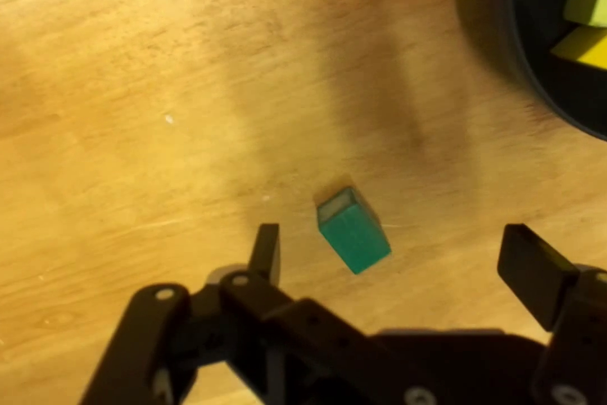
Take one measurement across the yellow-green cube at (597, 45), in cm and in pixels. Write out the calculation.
Real span ≈ 1.8 cm
Edges: (592, 65), (602, 29)
Span in pixels = √((602 − 592)² + (65 − 29)²) = 37 px
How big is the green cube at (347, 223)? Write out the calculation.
Real span ≈ 4.9 cm
Edges: (329, 199), (377, 262)
Span in pixels = √((377 − 329)² + (262 − 199)²) = 79 px
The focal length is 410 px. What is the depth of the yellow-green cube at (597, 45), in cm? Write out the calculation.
Depth = focal length × real span ÷ span in pixels = 410 × 1.8 ÷ 37 = 19.9 cm
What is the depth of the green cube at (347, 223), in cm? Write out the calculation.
Depth = focal length × real span ÷ span in pixels = 410 × 4.9 ÷ 79 = 25.4 cm
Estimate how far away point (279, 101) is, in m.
0.248
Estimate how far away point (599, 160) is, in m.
0.268
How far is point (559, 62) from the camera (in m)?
0.233
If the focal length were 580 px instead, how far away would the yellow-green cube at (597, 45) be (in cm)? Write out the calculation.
Depth = focal length × real span ÷ span in pixels = 580 × 1.8 ÷ 37 = 28.2 cm
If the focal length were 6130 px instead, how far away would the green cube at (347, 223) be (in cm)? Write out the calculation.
Depth = focal length × real span ÷ span in pixels = 6130 × 4.9 ÷ 79 = 380.2 cm
